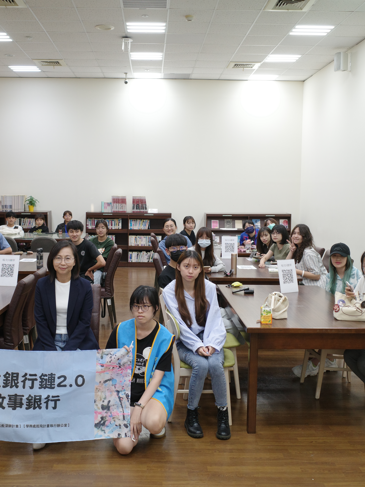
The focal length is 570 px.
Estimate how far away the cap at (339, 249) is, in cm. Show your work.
Endpoints: (329, 251), (350, 252)
Real size ≈ 17.1 cm
Apparent size = √((350 - 329)² + (252 - 251)²) = 21 px
Distance = focal length × real size / apparent size = 570 × 17.1 / 21 = 464.1 cm
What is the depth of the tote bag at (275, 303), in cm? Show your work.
Endpoints: (276, 291), (276, 319)
Real size ≈ 20.5 cm
Apparent size = 319 - 291 = 28 px
Distance = focal length × real size / apparent size = 570 × 20.5 / 28 = 417.3 cm
